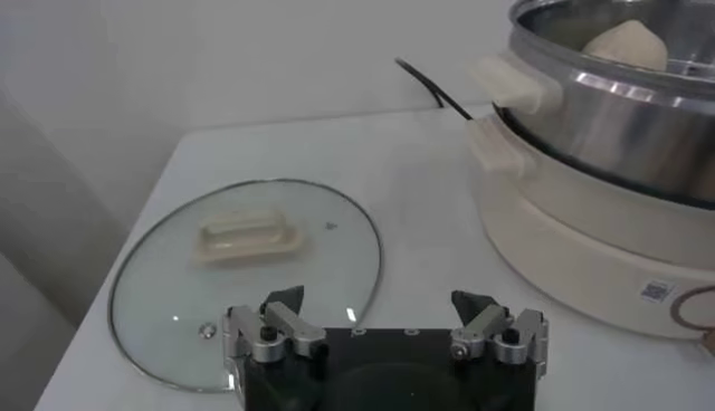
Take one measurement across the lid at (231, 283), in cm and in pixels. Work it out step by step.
Real size ≈ 28.6 cm
Endpoints: (115, 342), (368, 215)
Size in pixels = √((368 − 115)² + (342 − 215)²) = 283 px
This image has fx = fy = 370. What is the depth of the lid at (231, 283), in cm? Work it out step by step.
Distance from the camera = focal length × real size / size in pixels = 370 × 28.6 / 283 = 37.4 cm
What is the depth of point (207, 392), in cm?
29.8
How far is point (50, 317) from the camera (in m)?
0.705
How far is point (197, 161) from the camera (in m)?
0.566
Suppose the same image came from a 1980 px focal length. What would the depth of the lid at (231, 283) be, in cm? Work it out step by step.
Distance from the camera = focal length × real size / size in pixels = 1980 × 28.6 / 283 = 200.1 cm
